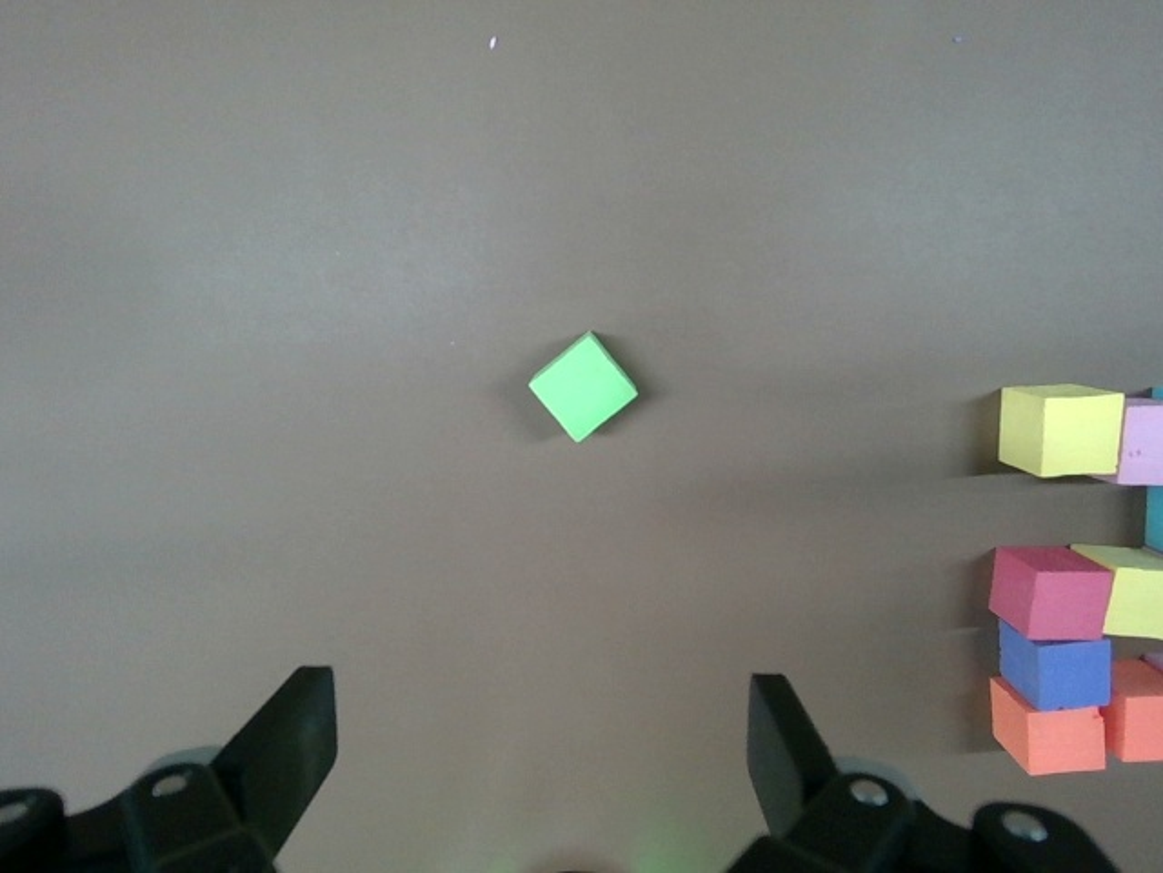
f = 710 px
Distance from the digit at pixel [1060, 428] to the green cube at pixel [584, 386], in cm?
36.3 cm
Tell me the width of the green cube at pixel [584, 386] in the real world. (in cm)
6.4 cm
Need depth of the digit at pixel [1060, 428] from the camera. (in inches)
20.9 in
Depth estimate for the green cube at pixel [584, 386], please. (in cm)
53.9 cm
